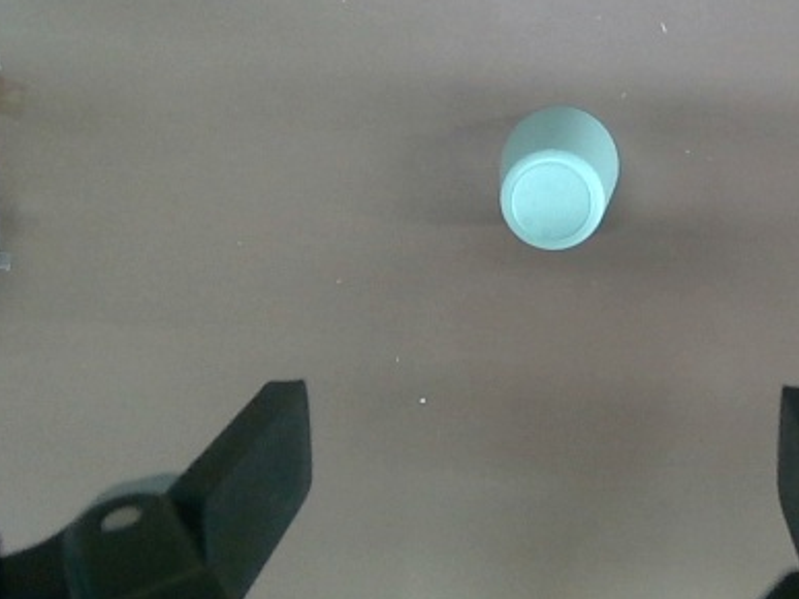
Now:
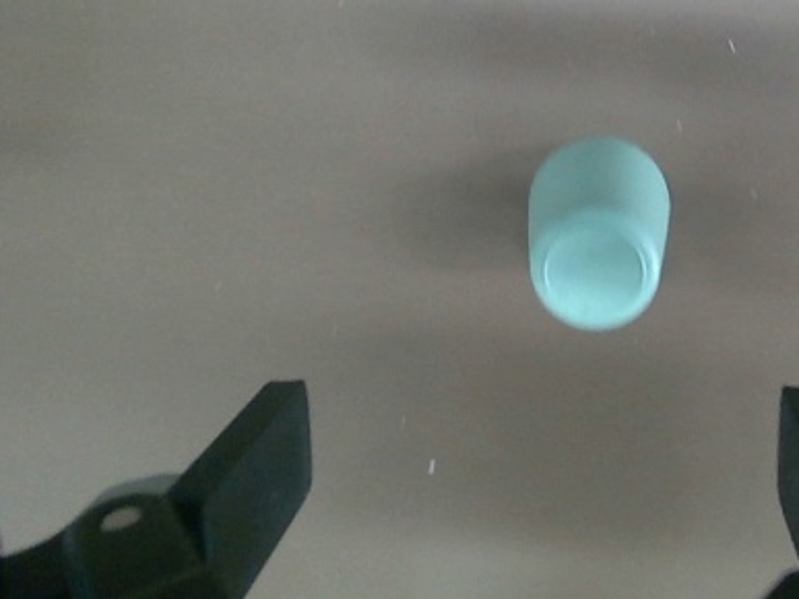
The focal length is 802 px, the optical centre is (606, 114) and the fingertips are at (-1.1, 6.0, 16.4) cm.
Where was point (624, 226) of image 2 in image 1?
[577, 164]
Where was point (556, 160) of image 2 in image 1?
[523, 123]
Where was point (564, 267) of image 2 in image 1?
[528, 197]
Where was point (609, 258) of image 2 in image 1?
[564, 190]
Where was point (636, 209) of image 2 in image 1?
[587, 154]
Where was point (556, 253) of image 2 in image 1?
[521, 186]
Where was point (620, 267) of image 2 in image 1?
[573, 198]
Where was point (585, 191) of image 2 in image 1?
[546, 139]
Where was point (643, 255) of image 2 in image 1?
[592, 187]
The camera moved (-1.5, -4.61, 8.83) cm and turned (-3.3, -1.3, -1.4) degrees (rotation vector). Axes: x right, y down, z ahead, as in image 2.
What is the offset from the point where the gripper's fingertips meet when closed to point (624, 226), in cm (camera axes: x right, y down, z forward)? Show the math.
Same point in image 1: (577, 164)
Lens distortion: small
Corrected for the turn = (577, 164) rotated by (3.3, 1.3, 1.4) degrees = (595, 117)
Disparity in y = 117 − 226 = -109 px
Pixels from centre = 117 − 114 = 3 px
Depth = (focal length × move down − pixels from centre × move ahead) / disparity = (802 × (-4.61) − 3 × 8.83) / (-109) = (-3697.22 − 26.49) / (-109) = -3723.71 / (-109) = 34.2 cm
Right of the camera = (x − centre x) × depth / focal length = (624 − 606) × 34.2 / 802 = 0.8 cm
Down from the camera = (y − centre y) × depth / focal length = (226 − 114) × 34.2 / 802 = 4.8 cm
From the fingertips = (right, down, depth) − fingertips = (0.8, 4.8, 34.2) − (-1.1, 6.0, 16.4) = (1.9, -1.2, 17.8) cm
If I closed now, would that point be between the fingertips? no
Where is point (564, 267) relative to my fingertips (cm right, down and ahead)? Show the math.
Same point in image 1: (528, 197)
Lens distortion: small
Corrected for the turn = (528, 197) rotated by (3.3, 1.3, 1.4) degrees = (545, 149)
Disparity in y = 149 − 267 = -118 px
Pixels from centre = 149 − 114 = 35 px
Depth = (focal length × move down − pixels from centre × move ahead) / disparity = (802 × (-4.61) − 35 × 8.83) / (-118) = (-3697.22 − 309.05) / (-118) = -4006.27 / (-118) = 34.0 cm
Right of the camera = (x − centre x) × depth / focal length = (564 − 606) × 34.0 / 802 = -1.8 cm
Down from the camera = (y − centre y) × depth / focal length = (267 − 114) × 34.0 / 802 = 6.5 cm
From the fingertips = (right, down, depth) − fingertips = (-1.8, 6.5, 34.0) − (-1.1, 6.0, 16.4) = (-0.7, 0.5, 17.6) cm
If I closed now, would that point be between the fingertips? no
